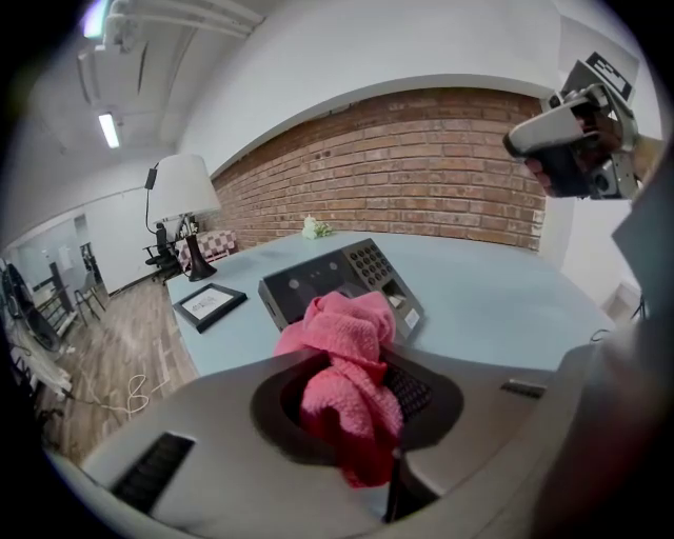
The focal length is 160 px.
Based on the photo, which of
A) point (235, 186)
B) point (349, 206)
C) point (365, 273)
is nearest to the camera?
point (365, 273)

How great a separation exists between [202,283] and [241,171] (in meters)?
1.328

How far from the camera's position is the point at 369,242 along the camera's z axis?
210 millimetres

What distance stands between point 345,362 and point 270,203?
130.0cm

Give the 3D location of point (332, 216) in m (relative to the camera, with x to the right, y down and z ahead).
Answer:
(-0.077, -0.283, 0.887)

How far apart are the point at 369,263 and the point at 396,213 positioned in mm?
614

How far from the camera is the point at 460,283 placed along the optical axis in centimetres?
29.2

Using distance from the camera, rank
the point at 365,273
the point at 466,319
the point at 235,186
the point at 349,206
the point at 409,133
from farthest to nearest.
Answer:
the point at 235,186
the point at 349,206
the point at 409,133
the point at 466,319
the point at 365,273

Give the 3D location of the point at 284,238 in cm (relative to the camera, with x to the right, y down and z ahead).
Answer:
(-31.8, -14.1, 79.3)

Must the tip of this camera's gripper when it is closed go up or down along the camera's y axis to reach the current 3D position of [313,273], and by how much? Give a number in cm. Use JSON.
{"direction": "up", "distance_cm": 4.6}

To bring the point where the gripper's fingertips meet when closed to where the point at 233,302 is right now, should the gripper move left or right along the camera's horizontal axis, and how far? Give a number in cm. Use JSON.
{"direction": "left", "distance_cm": 21.7}

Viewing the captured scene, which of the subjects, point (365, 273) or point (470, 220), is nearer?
point (365, 273)

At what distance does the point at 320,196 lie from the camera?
0.878 m

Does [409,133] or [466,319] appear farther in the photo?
[409,133]

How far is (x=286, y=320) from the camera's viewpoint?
11.3 cm

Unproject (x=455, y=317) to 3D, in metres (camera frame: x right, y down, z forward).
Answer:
(0.168, 0.080, 0.208)

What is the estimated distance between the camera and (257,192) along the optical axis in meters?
1.140

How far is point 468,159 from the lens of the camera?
0.475 metres

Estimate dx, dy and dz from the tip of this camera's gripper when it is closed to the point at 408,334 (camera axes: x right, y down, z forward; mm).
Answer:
(63, 25, 55)

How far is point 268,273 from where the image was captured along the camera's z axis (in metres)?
0.398

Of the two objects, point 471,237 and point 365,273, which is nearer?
point 365,273

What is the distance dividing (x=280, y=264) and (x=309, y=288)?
13.91 inches

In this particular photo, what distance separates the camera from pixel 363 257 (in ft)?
0.622

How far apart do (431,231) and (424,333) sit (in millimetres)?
600

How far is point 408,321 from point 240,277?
41.4cm

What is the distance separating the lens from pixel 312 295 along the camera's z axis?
0.441ft

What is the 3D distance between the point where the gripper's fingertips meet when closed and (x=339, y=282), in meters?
0.060
